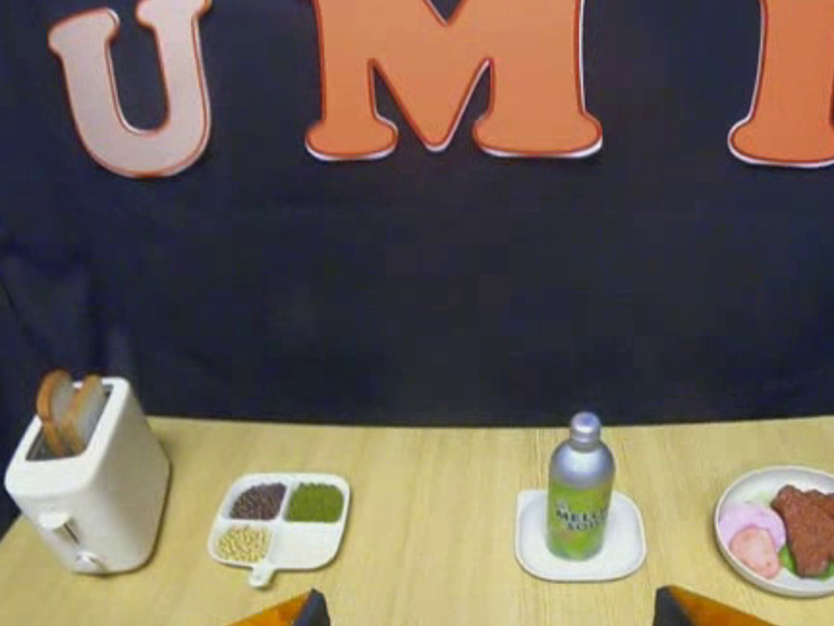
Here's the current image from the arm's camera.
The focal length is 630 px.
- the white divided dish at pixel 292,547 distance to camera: 62.3 cm
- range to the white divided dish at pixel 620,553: 61.0 cm
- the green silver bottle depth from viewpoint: 53.7 cm
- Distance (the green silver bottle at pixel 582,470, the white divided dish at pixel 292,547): 32.8 cm
